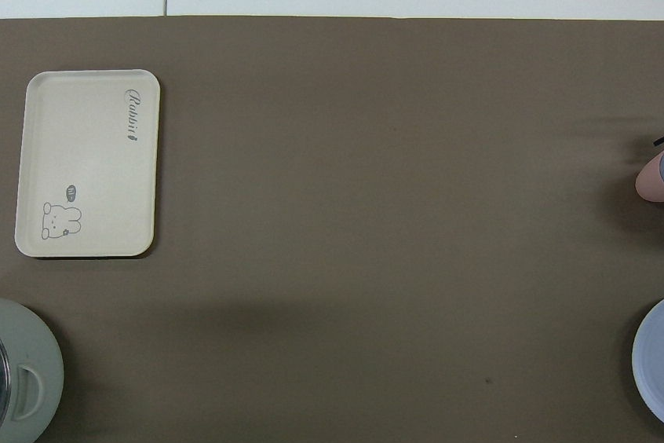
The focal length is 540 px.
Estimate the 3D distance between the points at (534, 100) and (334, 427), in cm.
61.3
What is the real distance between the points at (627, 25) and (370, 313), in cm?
64.2
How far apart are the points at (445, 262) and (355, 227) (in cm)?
15.5
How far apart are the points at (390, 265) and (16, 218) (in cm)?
59.9
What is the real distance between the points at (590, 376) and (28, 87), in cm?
101.7
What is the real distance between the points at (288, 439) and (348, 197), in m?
0.388
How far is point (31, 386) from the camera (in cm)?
72.8
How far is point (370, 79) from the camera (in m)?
0.892
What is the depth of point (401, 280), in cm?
84.9
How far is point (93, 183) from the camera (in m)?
0.868
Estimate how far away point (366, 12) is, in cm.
91.2
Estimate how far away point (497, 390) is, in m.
0.835
